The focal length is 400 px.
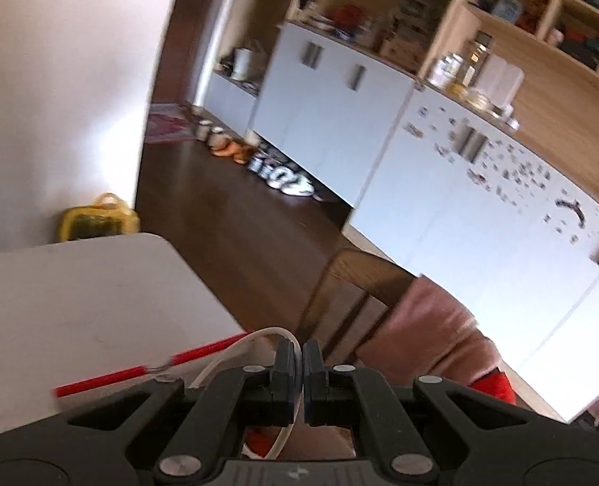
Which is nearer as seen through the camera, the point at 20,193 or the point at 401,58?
the point at 20,193

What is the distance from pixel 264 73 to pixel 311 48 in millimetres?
588

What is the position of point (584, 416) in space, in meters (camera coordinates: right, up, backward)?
(1.517, -0.905, -1.548)

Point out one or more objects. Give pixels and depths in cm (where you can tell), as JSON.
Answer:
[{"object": "counter", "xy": [9, 314], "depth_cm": 38.3}, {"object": "red straw-like stick", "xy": [141, 370]}]

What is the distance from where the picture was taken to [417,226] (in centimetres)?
190.8

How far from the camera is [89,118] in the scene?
105.2 cm

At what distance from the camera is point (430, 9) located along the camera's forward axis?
6.050 ft

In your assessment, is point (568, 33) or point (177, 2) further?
point (177, 2)

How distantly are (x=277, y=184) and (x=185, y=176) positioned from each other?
56.5 cm

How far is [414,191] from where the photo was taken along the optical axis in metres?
1.873

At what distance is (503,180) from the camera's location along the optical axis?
1561 mm

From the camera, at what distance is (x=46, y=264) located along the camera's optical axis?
1.530 feet

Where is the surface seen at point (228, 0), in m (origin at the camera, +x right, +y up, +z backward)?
(-0.499, 1.734, -2.415)

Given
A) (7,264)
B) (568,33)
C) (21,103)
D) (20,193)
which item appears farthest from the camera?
(568,33)

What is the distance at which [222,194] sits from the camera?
220.3cm

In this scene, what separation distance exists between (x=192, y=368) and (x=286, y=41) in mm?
2303

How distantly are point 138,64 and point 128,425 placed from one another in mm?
1233

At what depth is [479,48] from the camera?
5.584 ft
